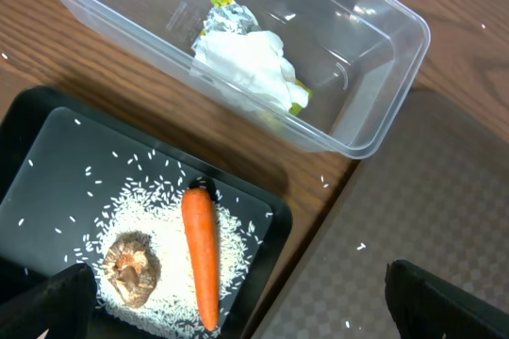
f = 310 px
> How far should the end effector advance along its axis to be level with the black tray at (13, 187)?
In the gripper's forward direction, the gap from the tips to the black tray at (13, 187) measures 0.186 meters.
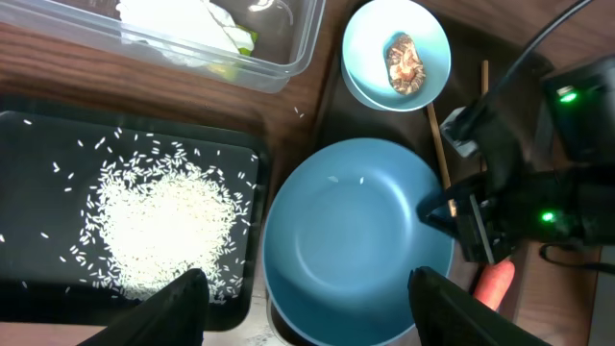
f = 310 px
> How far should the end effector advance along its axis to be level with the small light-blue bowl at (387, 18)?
In the gripper's forward direction, the gap from the tips to the small light-blue bowl at (387, 18) measures 0.325 meters.
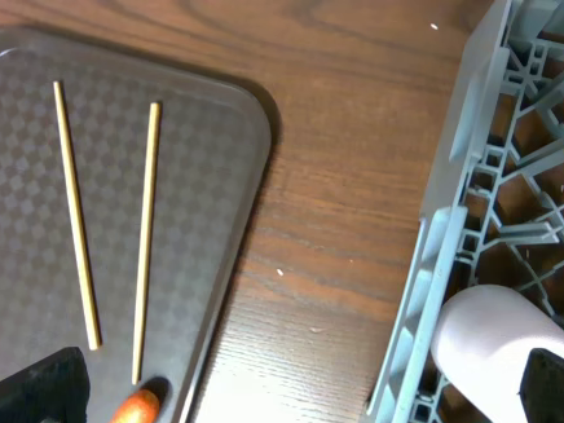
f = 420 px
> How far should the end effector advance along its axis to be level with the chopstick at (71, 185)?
In the gripper's forward direction, the gap from the tips to the chopstick at (71, 185) measures 0.283 meters.
